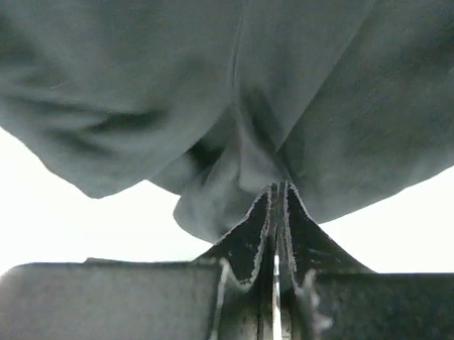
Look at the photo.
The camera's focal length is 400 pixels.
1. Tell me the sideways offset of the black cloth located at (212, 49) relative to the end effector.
Best guess: 2.3 centimetres left.
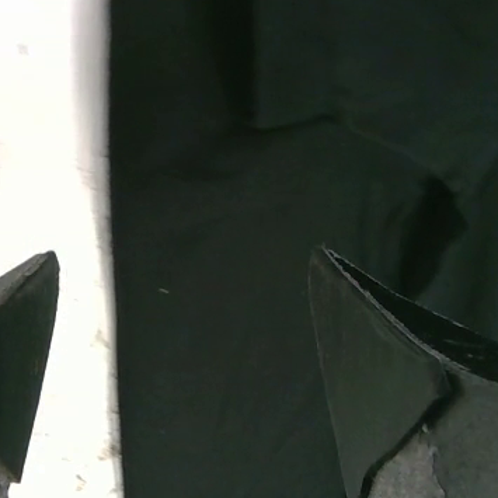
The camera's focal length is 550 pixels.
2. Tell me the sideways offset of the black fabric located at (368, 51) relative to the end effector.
Best guess: 6.2 centimetres right.
